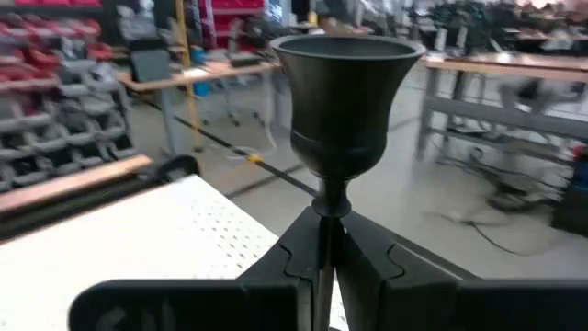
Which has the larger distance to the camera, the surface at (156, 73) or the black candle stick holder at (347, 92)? the surface at (156, 73)
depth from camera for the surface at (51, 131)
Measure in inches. 65.9 in
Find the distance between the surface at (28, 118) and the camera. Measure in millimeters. 1577 mm
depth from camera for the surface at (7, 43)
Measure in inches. 58.0 in
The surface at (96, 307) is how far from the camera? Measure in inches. 1.4 in
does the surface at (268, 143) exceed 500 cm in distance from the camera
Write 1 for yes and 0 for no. 0
